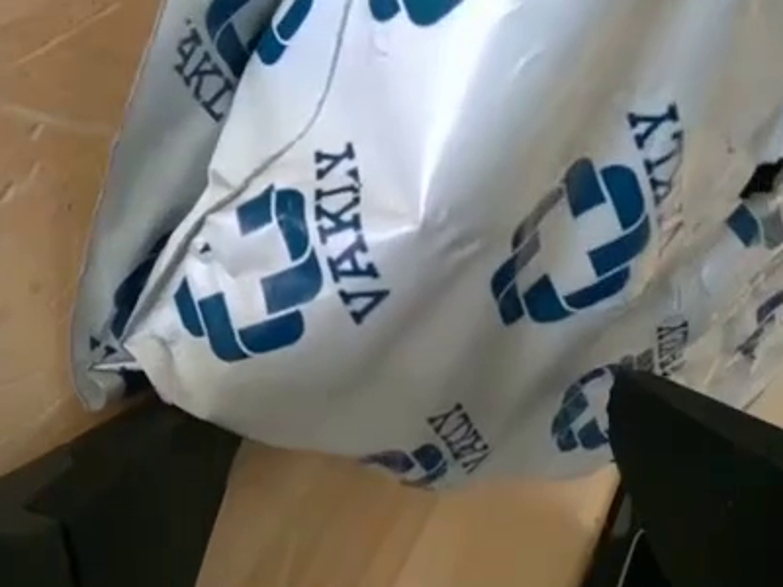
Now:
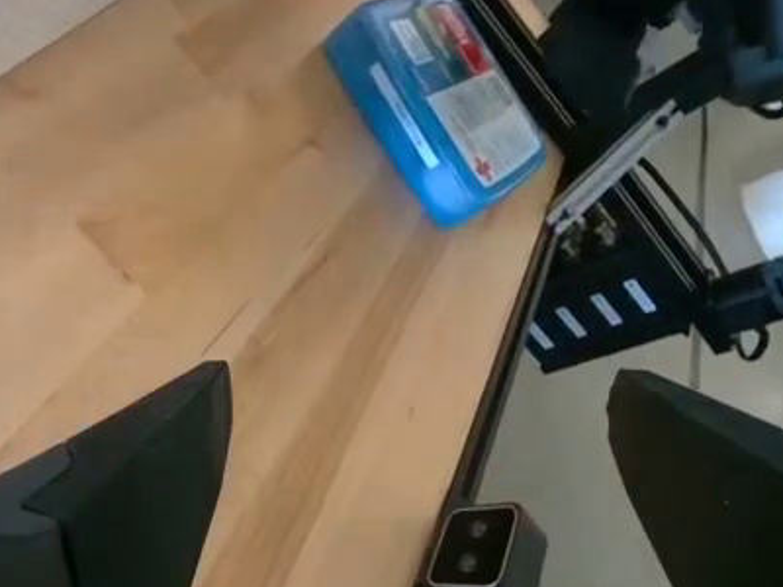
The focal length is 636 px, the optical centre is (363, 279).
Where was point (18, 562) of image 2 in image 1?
on the gripper
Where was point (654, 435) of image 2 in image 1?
on the gripper
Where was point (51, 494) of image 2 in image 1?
on the gripper
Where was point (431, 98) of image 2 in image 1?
out of view
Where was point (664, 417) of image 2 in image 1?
on the gripper
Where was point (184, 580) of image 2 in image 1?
on the gripper
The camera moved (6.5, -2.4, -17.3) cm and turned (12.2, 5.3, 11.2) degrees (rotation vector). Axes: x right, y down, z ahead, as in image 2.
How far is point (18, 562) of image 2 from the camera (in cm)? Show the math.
In image 1: it moves with the camera, so can't triangulate
Depth by eye: about 5.1 cm
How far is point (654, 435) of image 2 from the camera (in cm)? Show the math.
In image 1: it moves with the camera, so can't triangulate
Depth by eye: about 9.0 cm
